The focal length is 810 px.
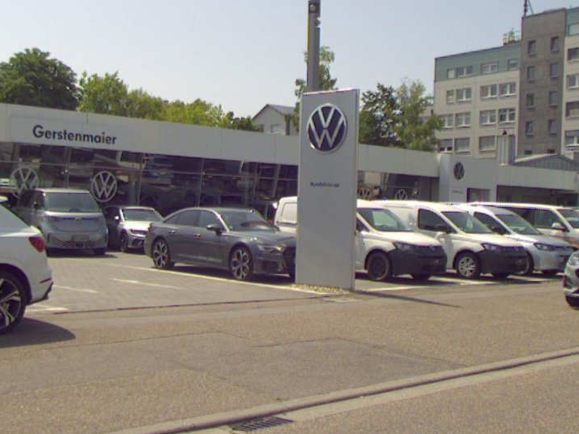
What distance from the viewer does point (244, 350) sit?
8709 millimetres

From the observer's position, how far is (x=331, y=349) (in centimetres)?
928

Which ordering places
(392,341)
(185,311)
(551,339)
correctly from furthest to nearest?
(185,311), (551,339), (392,341)

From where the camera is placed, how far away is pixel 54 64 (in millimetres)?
77263

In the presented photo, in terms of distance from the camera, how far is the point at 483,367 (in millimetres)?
8754

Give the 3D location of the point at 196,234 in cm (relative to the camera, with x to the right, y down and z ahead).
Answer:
(-211, 38, 1792)

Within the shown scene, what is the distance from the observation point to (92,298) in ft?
41.1

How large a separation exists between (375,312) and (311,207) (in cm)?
397

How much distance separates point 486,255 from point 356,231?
17.7ft

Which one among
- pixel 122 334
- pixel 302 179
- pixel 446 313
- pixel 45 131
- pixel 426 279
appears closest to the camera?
pixel 122 334

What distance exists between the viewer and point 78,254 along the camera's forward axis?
22.9 metres

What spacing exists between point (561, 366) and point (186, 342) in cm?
411

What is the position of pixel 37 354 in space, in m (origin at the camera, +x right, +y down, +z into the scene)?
(-2.51, 1.32, 7.81)

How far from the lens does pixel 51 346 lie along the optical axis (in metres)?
8.35

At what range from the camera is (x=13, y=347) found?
26.4 feet

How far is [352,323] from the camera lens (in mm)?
11161

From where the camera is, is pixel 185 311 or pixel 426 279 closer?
pixel 185 311

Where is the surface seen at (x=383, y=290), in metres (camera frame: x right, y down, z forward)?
(1.78, 1.35, 15.66)

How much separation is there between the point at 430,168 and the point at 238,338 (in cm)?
3200

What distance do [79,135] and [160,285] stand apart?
12567 millimetres

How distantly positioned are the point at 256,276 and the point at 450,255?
5.67 m

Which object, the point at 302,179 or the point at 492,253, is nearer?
the point at 302,179
